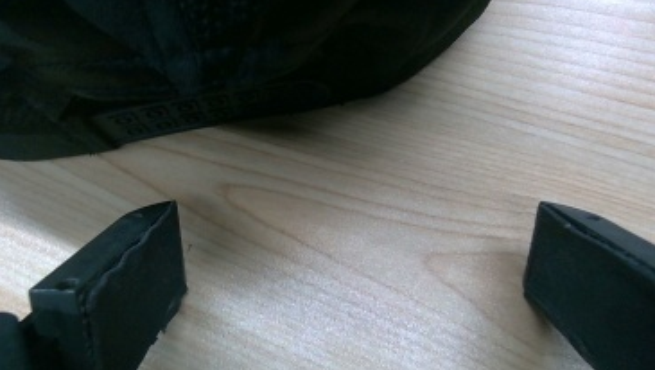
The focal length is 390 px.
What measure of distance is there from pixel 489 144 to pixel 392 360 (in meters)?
0.076

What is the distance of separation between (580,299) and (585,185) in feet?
0.210

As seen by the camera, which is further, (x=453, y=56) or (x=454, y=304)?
(x=453, y=56)

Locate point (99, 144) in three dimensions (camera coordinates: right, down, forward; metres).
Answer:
(-0.070, -0.012, 0.118)

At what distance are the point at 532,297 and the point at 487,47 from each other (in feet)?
0.329

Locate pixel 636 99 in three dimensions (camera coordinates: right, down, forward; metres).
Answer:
(0.110, -0.030, 0.141)

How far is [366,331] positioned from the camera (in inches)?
3.99

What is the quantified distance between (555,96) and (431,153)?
5.3 cm

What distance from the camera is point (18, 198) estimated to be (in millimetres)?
118

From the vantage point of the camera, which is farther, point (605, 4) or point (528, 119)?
point (605, 4)

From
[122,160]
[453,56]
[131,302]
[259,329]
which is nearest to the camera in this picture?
[131,302]

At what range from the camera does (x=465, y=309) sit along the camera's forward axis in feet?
0.343

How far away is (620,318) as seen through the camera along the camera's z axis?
63 millimetres

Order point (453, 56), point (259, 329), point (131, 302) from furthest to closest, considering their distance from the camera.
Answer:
1. point (453, 56)
2. point (259, 329)
3. point (131, 302)

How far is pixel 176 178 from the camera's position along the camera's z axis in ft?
0.402

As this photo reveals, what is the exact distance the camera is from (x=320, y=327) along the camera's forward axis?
0.333 feet

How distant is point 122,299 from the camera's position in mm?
63

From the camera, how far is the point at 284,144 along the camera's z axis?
0.129 meters

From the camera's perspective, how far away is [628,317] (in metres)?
0.062

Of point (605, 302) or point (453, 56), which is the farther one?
point (453, 56)

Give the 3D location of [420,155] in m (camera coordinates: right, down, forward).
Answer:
(0.030, -0.010, 0.128)

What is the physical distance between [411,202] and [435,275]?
2.3 centimetres

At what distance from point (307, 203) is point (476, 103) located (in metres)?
0.071
